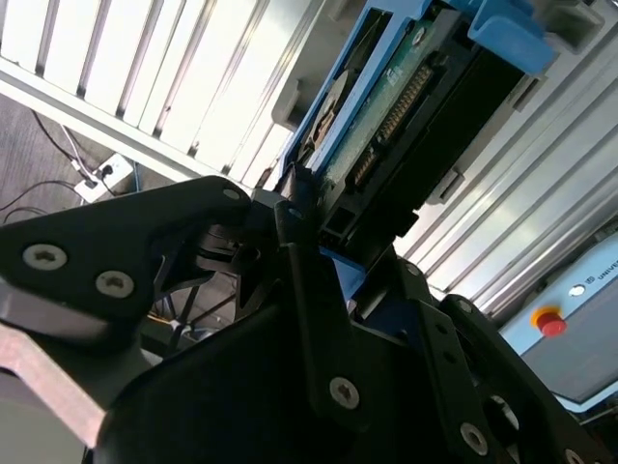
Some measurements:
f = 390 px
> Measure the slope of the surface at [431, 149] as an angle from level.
Approximately 5°.
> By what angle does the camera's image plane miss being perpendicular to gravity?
Approximately 32°.
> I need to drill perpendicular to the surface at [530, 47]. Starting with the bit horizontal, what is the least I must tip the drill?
Approximately 79°.
